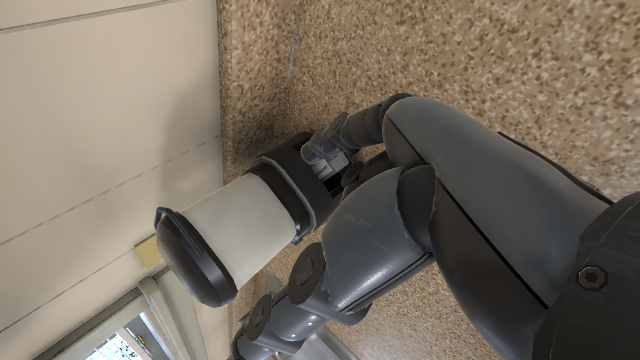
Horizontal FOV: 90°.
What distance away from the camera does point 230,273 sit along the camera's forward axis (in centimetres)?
31.5

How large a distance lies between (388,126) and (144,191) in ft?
1.181

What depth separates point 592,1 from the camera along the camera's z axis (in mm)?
198

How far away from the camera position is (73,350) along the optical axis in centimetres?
44.2

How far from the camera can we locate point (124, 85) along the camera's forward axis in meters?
0.285

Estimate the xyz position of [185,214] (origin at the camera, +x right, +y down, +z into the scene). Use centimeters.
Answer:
(-13.5, 3.5, 32.3)

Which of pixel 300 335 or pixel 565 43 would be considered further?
pixel 565 43

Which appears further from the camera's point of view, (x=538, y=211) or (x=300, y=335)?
(x=300, y=335)

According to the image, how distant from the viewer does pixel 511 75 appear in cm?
24.6

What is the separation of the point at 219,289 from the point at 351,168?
199 mm

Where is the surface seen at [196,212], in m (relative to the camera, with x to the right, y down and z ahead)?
(-0.125, 0.033, 0.325)

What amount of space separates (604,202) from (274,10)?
342 millimetres

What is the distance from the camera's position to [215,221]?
0.324 meters

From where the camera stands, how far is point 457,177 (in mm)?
75

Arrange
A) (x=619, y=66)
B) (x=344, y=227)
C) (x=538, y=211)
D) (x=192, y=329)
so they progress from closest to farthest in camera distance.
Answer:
(x=538, y=211) → (x=344, y=227) → (x=619, y=66) → (x=192, y=329)

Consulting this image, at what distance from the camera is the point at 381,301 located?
0.530 meters

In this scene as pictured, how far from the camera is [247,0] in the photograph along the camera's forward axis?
0.303 metres

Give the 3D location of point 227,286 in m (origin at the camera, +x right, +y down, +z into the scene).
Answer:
(-0.088, 0.102, 0.307)

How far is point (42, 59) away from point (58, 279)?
0.265m

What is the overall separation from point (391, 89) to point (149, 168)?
282 mm

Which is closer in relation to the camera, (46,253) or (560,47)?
(560,47)

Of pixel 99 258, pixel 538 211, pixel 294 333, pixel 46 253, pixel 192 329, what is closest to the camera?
pixel 538 211
